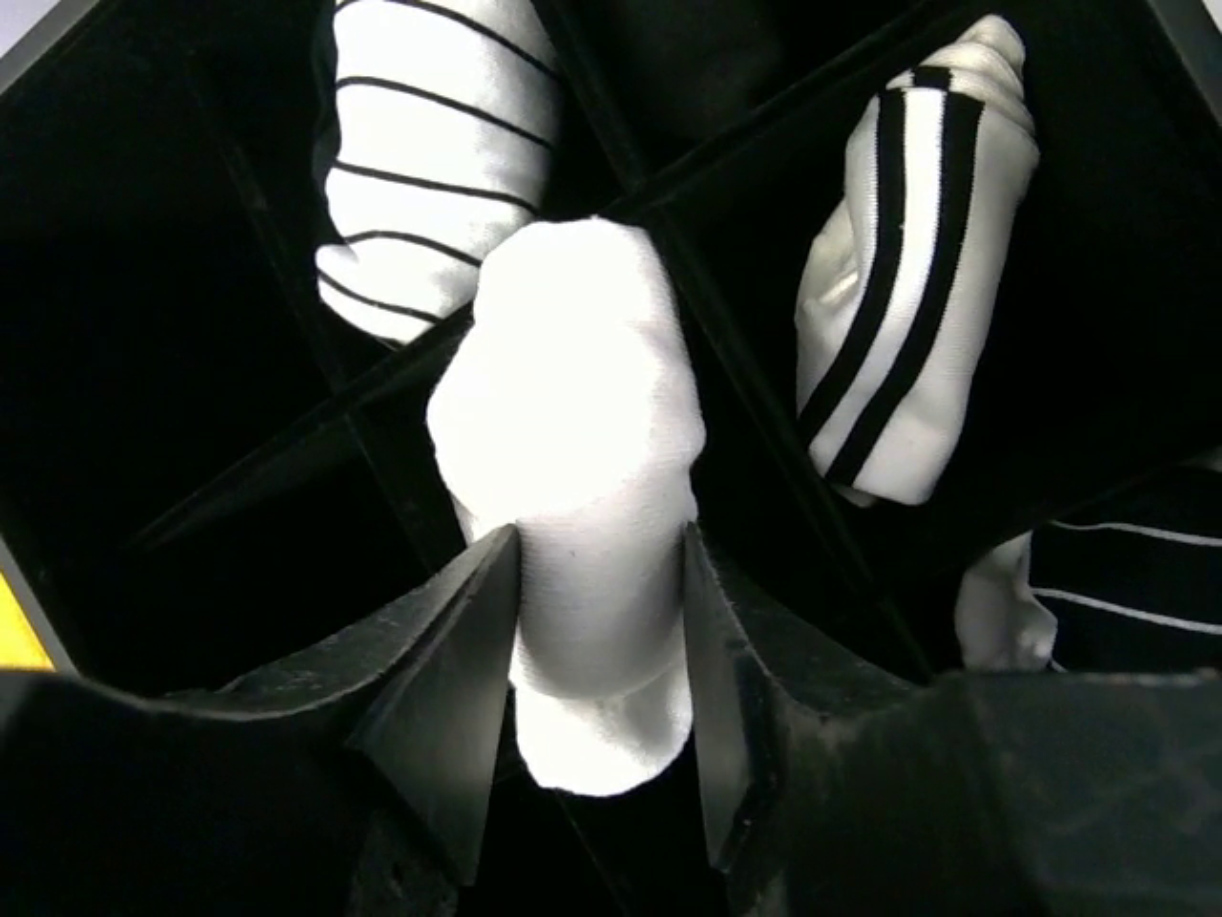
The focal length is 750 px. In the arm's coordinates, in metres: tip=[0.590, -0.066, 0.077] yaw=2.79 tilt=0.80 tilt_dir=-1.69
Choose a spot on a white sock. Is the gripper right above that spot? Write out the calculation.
White sock: pixel (566, 428)
Going straight down, the gripper lands at: (599, 548)
Gap right in the picture: about -0.003 m
Gap up in the picture: about 0.025 m
Picture right, in the arm's axes = (cos(yaw), sin(yaw)) = (cos(2.79), sin(2.79)) = (-0.939, 0.344)
Picture up, in the arm's axes = (-sin(yaw), cos(yaw)) = (-0.344, -0.939)
Move = gap right * picture right + gap up * picture up = -0.003 * (-0.939, 0.344) + 0.025 * (-0.344, -0.939) = (-0.006, -0.025) m
New position = tip + move = (0.590, -0.066) + (-0.006, -0.025) = (0.584, -0.091) m
Length of the move = sqrt((-0.006)^2 + (-0.025)^2) = 0.026 m
Lined up (within 0.02 m)? 0.026 >= 0.02, so no
